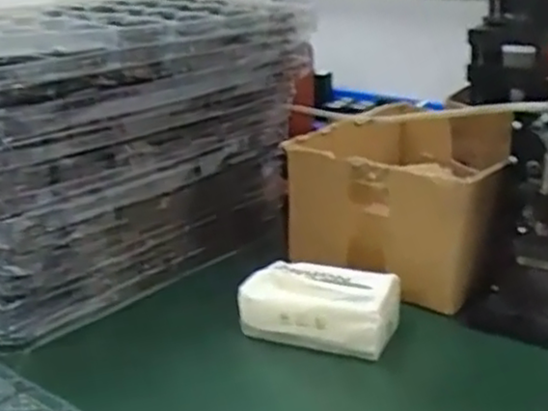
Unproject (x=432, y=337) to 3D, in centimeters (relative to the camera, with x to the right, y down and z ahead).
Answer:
(15.5, 12.9, 69.9)

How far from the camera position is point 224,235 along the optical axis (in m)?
0.880

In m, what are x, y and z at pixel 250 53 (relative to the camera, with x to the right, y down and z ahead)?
(-0.028, -0.177, 0.836)

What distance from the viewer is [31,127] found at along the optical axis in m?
0.645

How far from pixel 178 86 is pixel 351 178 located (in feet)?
0.686

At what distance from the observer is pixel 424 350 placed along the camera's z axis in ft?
2.205

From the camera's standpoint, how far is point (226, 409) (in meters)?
0.670

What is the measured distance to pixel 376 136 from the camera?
0.875 metres

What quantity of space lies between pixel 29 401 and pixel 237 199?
38.7 centimetres

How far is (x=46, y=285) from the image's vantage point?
69.5 cm

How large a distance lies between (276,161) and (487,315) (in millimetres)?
358

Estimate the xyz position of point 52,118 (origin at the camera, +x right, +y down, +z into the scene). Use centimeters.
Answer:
(-20.7, -8.2, 66.0)

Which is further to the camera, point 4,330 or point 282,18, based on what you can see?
point 282,18

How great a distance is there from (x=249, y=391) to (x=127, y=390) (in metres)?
0.118

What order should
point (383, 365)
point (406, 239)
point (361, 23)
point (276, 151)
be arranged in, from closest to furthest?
point (383, 365), point (406, 239), point (276, 151), point (361, 23)

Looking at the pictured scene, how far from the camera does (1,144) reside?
0.623 m

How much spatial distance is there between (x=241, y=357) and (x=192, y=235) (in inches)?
7.79

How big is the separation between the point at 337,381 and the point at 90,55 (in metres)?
0.385

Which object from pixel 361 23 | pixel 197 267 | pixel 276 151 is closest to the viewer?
pixel 197 267

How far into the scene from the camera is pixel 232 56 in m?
0.809

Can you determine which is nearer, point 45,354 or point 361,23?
point 45,354

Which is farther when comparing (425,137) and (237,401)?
(425,137)

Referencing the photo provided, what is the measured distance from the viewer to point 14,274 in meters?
0.666
